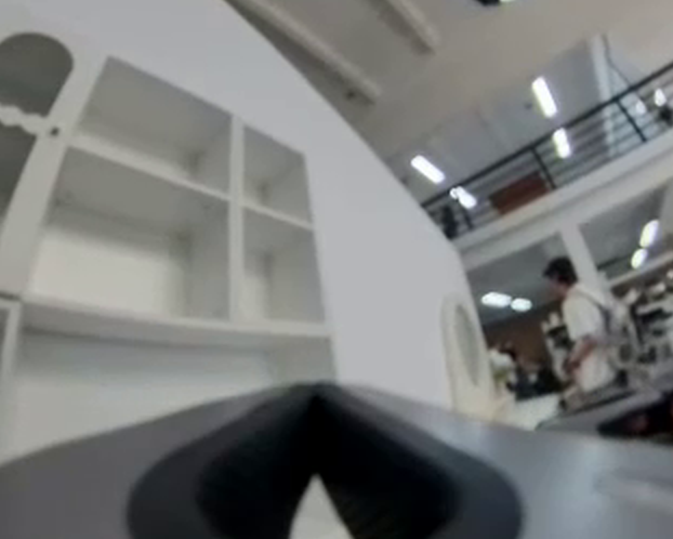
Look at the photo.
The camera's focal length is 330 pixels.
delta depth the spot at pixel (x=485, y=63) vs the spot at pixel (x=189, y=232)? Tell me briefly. 3.76 m behind.
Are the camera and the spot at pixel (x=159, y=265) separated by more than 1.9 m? No.
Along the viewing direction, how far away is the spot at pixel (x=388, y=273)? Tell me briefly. Depth: 1.65 m.
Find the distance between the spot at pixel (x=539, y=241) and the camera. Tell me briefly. The spot at pixel (x=539, y=241) sits about 3.77 m away.
